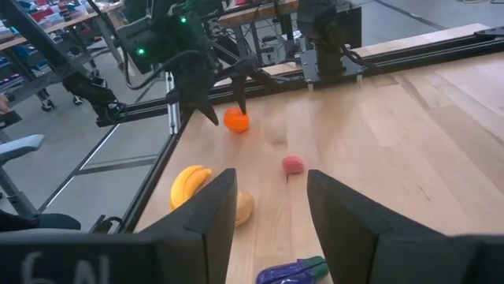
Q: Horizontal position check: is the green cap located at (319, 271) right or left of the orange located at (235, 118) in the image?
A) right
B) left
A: A) right
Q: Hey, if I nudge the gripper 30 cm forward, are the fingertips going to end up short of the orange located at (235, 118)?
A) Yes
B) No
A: A) Yes
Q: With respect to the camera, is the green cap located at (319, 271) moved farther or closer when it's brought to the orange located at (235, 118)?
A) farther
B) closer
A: A) farther
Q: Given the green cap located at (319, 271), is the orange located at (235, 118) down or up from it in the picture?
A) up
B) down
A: A) up
